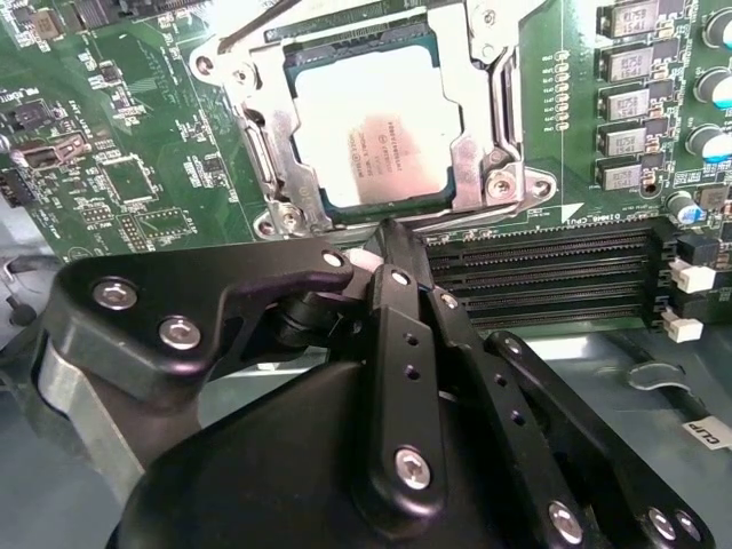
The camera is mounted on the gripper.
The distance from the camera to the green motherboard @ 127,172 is 6 inches.
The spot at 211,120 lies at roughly 6 inches from the camera.
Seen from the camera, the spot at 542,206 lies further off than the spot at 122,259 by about 3 inches.
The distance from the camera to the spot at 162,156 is 6 inches.
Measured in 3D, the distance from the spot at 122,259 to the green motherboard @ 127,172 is 4 inches.
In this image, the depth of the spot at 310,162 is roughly 6 inches.
